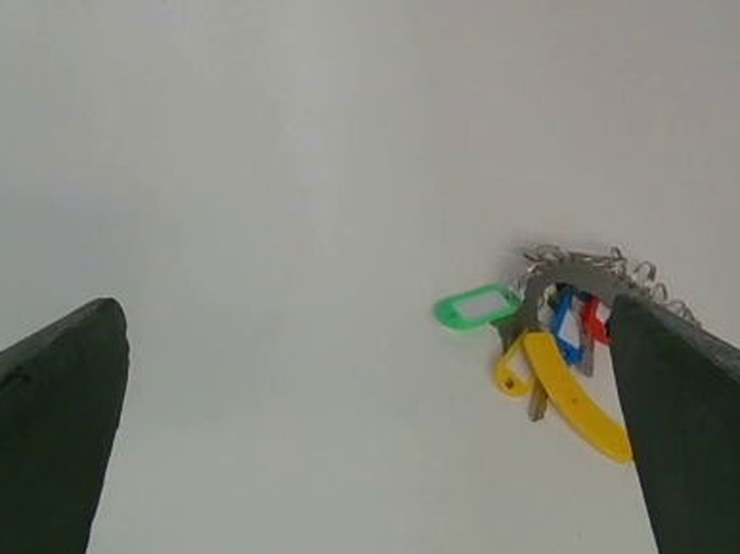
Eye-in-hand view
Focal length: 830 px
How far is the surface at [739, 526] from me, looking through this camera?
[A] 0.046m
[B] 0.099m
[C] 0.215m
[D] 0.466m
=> [B] 0.099m
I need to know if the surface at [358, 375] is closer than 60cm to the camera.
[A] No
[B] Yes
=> [B] Yes
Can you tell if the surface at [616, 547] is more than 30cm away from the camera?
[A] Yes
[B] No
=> [A] Yes
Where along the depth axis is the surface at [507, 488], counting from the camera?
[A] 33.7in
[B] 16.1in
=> [B] 16.1in
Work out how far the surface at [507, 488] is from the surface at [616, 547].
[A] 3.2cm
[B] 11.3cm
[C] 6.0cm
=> [C] 6.0cm
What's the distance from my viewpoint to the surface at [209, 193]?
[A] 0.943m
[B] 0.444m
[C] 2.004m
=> [B] 0.444m
